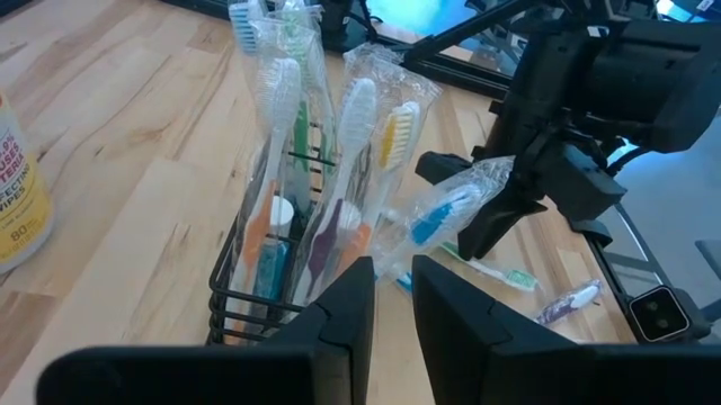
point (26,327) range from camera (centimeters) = 22
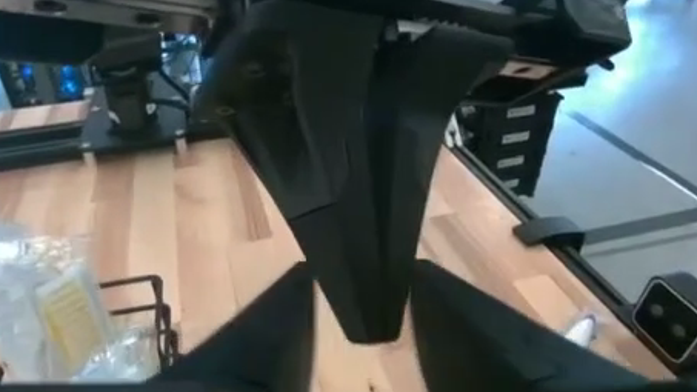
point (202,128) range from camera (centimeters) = 61
